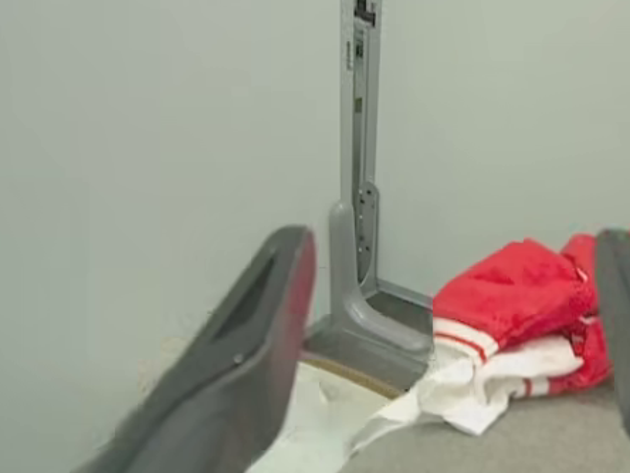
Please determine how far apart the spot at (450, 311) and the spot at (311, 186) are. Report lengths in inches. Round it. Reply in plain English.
Measured in 3D, the distance from the spot at (450, 311) to the spot at (311, 186) is 19 inches.
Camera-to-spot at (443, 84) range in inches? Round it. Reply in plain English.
Relative to the camera, the spot at (443, 84) sits at a depth of 37 inches.
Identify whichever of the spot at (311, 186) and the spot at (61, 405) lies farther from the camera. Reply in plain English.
Between the spot at (311, 186) and the spot at (61, 405), the more distant from the lens is the spot at (311, 186).
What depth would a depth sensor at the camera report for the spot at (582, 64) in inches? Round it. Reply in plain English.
The spot at (582, 64) appears at a camera distance of 31 inches.
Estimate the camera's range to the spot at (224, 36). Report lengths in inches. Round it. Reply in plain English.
Along the camera's viewing axis, the spot at (224, 36) is 29 inches out.
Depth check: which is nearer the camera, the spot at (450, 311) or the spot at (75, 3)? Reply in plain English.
The spot at (450, 311) and the spot at (75, 3) differ in depth, and the closer of them is the spot at (450, 311).
